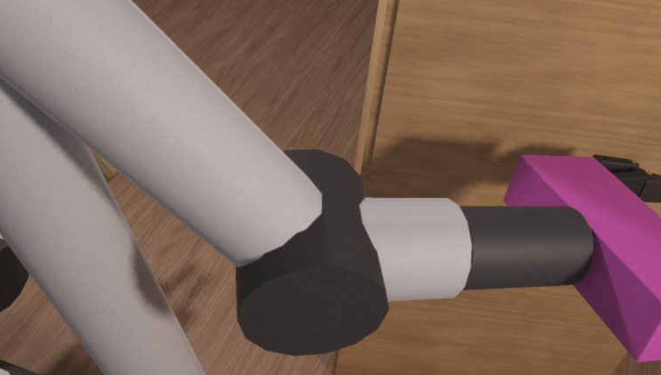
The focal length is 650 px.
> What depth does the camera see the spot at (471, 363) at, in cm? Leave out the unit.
66.9
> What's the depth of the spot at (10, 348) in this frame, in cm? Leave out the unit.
70.4
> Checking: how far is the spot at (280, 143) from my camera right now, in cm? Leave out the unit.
98.0
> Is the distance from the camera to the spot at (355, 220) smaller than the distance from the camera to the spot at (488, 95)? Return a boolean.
True
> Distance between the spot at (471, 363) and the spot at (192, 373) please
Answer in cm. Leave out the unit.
36.9
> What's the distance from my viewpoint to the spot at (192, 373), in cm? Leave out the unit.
38.6
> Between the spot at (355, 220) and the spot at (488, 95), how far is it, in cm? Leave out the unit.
20.8
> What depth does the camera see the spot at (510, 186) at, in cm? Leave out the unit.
39.0
